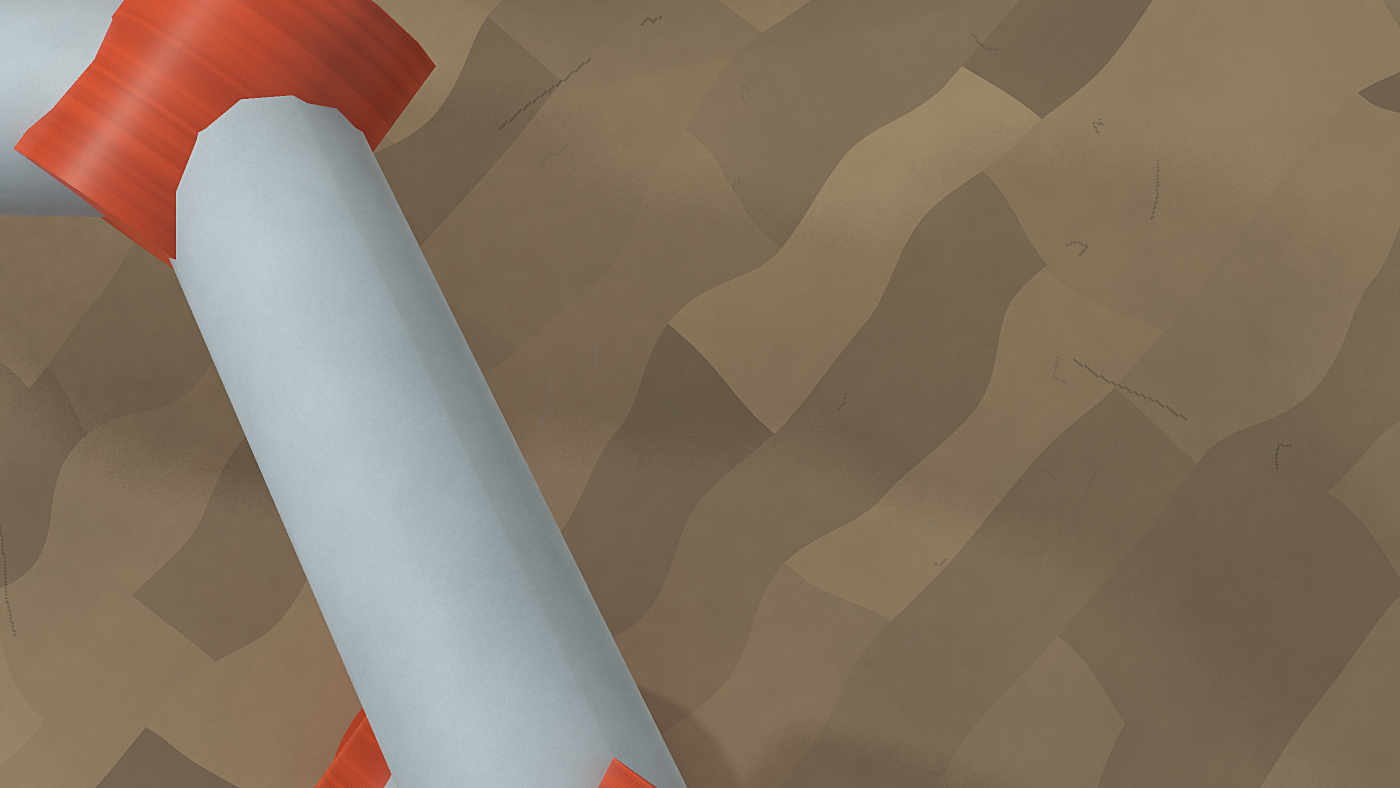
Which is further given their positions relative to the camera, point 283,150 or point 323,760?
point 323,760

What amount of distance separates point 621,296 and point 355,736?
20.0 centimetres

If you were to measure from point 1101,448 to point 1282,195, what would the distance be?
10.3 centimetres

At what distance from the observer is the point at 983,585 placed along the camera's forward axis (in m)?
0.930

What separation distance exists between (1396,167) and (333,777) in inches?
15.90

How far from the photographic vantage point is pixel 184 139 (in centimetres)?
70.9

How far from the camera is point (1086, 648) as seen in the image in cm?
92.7

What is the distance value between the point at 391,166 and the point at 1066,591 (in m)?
0.260

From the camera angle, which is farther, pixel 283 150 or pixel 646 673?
pixel 646 673

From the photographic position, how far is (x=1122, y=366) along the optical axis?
0.939 metres

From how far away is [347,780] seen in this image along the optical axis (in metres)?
0.792

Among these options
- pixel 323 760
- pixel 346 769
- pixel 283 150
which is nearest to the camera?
pixel 283 150

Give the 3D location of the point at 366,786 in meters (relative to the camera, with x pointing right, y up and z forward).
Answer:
(-0.091, -0.107, 0.785)

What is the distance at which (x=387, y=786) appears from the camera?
30.73 inches

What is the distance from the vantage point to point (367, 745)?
795 mm

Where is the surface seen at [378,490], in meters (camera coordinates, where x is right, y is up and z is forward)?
(-0.072, -0.022, 0.648)

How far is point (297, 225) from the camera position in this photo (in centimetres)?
68.9

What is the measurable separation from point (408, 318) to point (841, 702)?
0.971 feet

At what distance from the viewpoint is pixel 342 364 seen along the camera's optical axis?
667 mm

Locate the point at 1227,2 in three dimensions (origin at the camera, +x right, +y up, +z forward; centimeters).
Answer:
(17.4, 12.9, 95.5)

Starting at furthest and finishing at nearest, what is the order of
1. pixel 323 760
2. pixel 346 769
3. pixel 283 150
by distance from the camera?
pixel 323 760 > pixel 346 769 > pixel 283 150

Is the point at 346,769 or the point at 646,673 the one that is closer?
the point at 346,769

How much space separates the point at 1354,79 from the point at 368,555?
1.458ft
